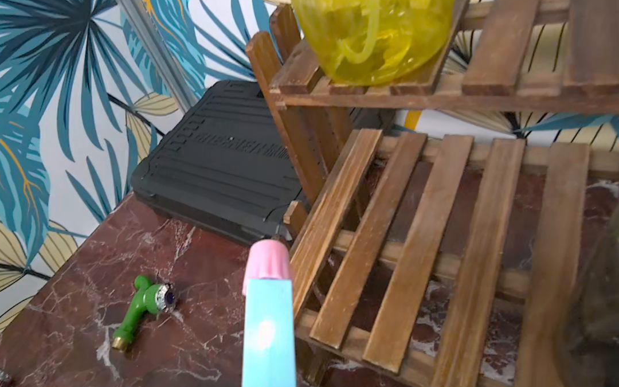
i need the depth for pixel (276, 198)
Answer in inches. A rough figure will do.
Answer:
19 inches
How far does pixel (416, 8) lie from the point of view of this shot in inches? A rough figure will do.
Answer:
8 inches
So how far away from us is pixel (279, 35) in this picture in inches? A rough figure will do.
Answer:
11 inches
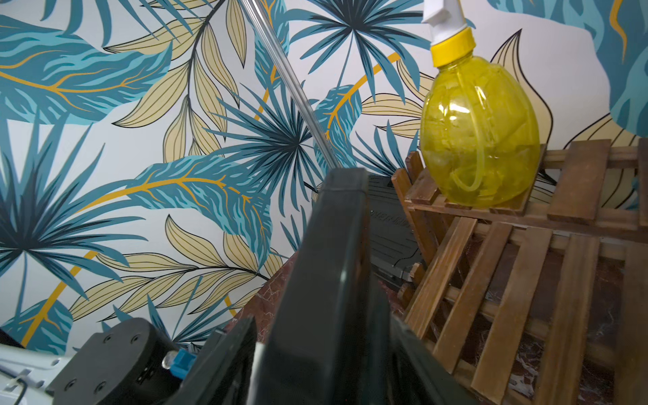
i need the depth for pixel (500, 29)
Answer in inches. A rough figure will do.
Answer:
14 inches
How far does pixel (571, 164) lie from the point of view of this shot in inches? A rough figure will do.
Answer:
8 inches
So how far away from us is pixel (309, 99) in this picture in inches? A rough figure will do.
Answer:
30 inches
